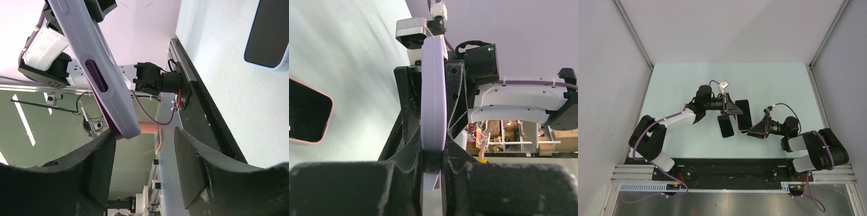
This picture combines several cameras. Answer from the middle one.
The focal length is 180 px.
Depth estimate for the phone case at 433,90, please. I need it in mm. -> Approx. 91 mm.
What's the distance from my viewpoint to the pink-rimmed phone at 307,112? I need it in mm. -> Approx. 234 mm.
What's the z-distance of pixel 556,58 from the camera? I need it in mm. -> Approx. 665 mm.
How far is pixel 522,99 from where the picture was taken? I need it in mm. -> Approx. 367 mm.
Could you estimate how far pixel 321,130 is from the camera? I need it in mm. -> Approx. 249 mm.
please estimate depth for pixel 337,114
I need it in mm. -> Approx. 288 mm.
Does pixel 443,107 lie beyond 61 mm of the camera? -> Yes.
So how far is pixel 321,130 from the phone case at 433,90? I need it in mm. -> Approx. 230 mm.
